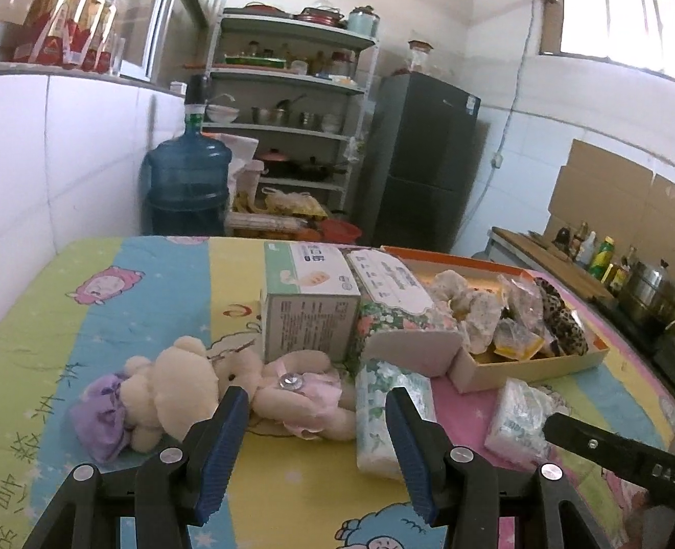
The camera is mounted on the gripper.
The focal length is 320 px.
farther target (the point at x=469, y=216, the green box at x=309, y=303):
The point at x=469, y=216.
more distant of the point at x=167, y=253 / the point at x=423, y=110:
The point at x=423, y=110.
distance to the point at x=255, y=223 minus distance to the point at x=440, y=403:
77.6 centimetres.
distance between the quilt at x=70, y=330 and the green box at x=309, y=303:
22.0 centimetres.
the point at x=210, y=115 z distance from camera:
162.2 centimetres.
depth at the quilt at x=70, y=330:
20.4 centimetres.
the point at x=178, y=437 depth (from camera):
13.5 centimetres.
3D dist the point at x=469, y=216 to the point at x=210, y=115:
188.5 centimetres.
